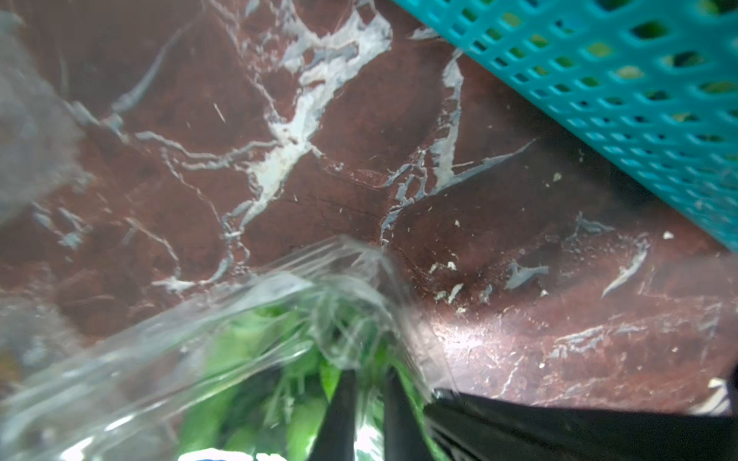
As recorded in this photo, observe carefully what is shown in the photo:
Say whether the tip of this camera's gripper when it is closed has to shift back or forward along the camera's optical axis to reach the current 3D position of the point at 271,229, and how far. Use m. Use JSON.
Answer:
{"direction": "forward", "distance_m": 0.034}

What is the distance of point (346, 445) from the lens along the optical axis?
2.45 inches

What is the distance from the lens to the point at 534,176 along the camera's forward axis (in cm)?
13.4

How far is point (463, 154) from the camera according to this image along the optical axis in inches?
5.12

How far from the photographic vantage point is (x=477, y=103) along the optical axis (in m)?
0.127

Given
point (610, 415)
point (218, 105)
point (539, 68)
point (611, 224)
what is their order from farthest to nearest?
point (611, 224)
point (218, 105)
point (539, 68)
point (610, 415)

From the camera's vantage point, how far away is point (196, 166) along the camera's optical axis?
0.123 metres

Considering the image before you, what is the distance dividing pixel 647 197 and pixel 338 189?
16.6 centimetres

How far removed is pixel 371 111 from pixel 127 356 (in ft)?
0.567

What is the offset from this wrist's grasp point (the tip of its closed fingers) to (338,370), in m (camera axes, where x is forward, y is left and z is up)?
(0.020, 0.013, -0.009)

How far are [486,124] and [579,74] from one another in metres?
0.044

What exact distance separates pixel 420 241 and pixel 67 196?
171mm

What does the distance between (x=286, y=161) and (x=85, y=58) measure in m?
0.095

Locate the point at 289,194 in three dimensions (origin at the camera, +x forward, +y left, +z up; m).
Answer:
(0.128, 0.039, 0.016)

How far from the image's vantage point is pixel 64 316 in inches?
5.11

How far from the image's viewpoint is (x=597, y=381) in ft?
0.508

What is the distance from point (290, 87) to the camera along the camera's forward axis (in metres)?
0.121

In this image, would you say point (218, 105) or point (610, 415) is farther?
point (218, 105)

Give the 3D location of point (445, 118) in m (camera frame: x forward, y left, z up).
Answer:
(0.127, -0.038, 0.051)

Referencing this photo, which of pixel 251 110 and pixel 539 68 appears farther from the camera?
pixel 251 110

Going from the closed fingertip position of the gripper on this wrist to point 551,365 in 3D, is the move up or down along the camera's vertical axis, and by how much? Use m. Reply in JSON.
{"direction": "down", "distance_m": 0.024}

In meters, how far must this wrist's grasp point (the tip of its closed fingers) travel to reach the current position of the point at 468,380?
0.085

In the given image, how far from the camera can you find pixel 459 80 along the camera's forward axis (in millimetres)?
125

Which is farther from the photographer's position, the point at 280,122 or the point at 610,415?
the point at 280,122

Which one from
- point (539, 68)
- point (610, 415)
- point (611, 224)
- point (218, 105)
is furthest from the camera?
point (611, 224)

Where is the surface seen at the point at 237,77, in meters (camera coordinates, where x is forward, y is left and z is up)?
(0.119, 0.060, 0.066)

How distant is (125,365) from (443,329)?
171 millimetres
